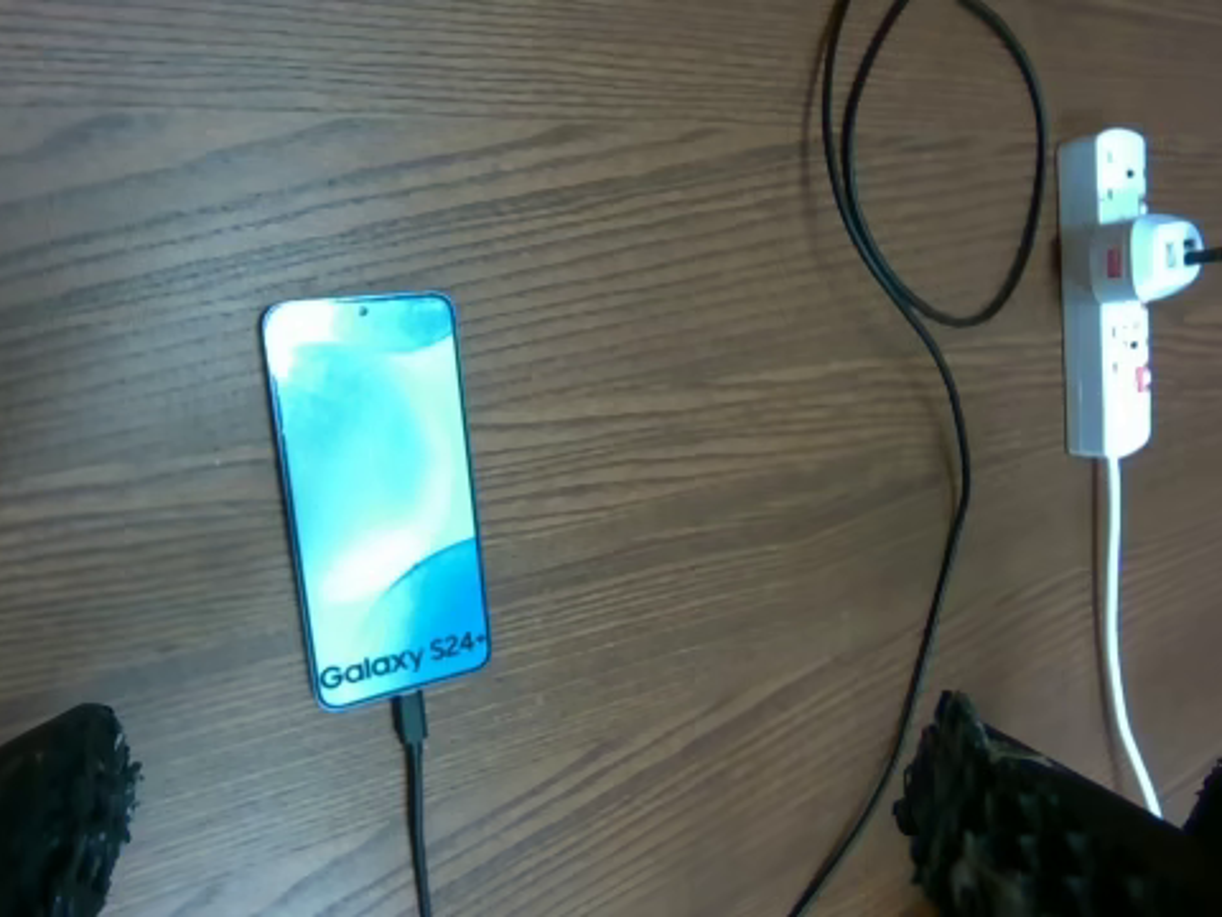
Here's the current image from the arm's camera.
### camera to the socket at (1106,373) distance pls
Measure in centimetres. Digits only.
52.5

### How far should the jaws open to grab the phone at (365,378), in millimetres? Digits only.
73

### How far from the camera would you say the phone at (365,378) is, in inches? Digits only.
12.5

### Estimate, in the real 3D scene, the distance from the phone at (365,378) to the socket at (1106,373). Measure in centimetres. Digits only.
47.8

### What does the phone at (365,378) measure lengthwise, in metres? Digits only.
0.157

